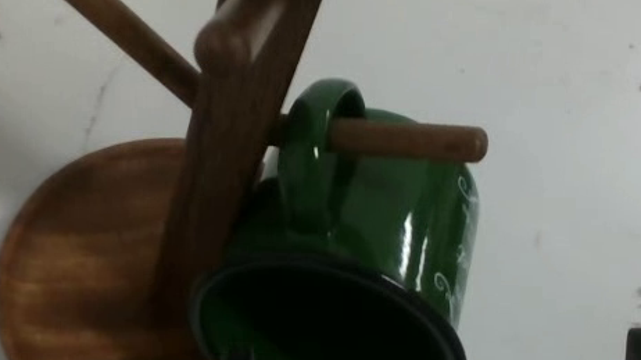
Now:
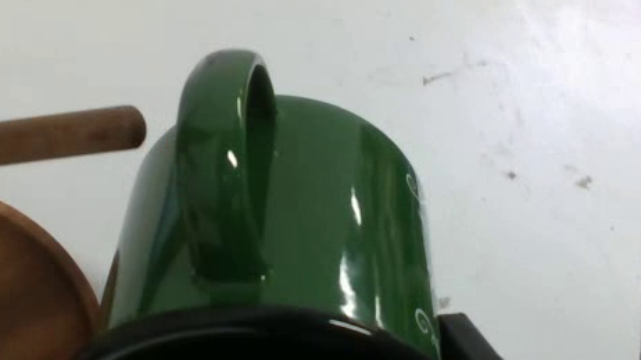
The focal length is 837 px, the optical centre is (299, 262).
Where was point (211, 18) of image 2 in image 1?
[453, 12]
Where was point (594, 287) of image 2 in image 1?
out of view
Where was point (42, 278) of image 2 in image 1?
hidden
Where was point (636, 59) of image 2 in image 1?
out of view
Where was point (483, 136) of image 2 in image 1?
out of view
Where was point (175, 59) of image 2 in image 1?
[420, 46]
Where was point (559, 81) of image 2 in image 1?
out of view
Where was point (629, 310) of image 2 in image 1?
out of view
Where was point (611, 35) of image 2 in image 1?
out of view
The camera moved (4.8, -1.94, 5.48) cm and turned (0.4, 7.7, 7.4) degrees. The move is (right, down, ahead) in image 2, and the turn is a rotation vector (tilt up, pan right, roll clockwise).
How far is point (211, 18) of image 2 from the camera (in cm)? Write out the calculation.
Match in image 1: (453, 12)
Lens distortion: small
Corrected for the turn = (453, 12) rotated by (-0.4, -7.7, -7.4) degrees = (307, 11)
Shift in x = 307 - 211 = 96 px
Pixels from centre = 307 - 299 = 8 px
Depth = (focal length · move right - pixels from centre · move ahead) / shift = (837 · 4.8 - 8 · 5.48) / 96 = (4017.6 - 43.84) / 96 = 3973.76 / 96 = 41.4 cm
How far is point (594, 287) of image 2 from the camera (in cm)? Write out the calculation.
Match in image 1: out of view, so can't triangulate
Depth by eye ≈ 42.9 cm
